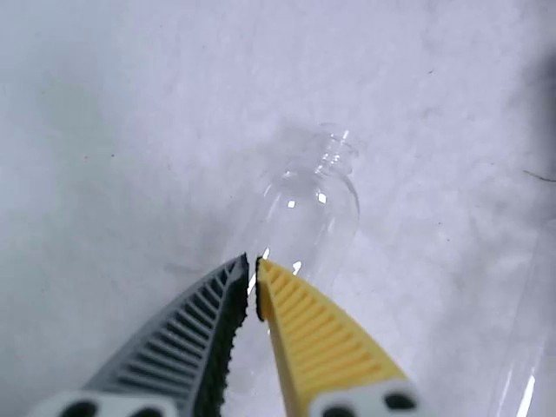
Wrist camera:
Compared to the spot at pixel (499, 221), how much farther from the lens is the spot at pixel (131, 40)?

3.5cm

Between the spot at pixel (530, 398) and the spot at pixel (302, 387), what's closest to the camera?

The spot at pixel (302, 387)

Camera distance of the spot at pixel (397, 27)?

18.6cm

